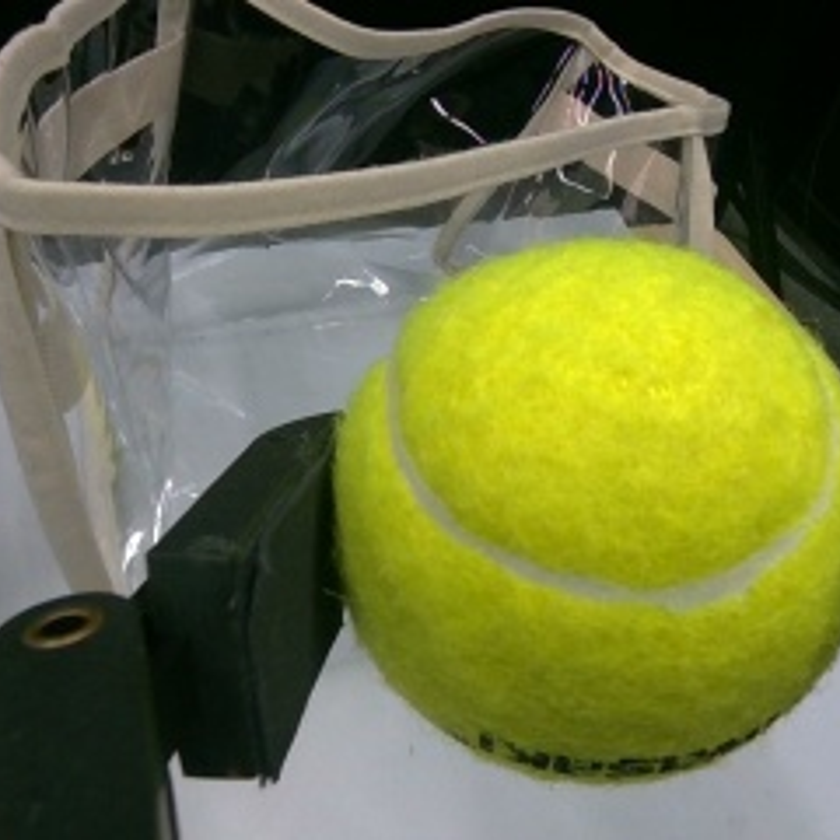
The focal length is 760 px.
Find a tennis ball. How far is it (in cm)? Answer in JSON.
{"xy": [607, 491], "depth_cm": 5.6}
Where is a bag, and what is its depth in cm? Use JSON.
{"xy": [257, 162], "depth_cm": 32.4}
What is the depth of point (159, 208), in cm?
14.6
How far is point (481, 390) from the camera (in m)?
0.06
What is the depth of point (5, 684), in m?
0.06
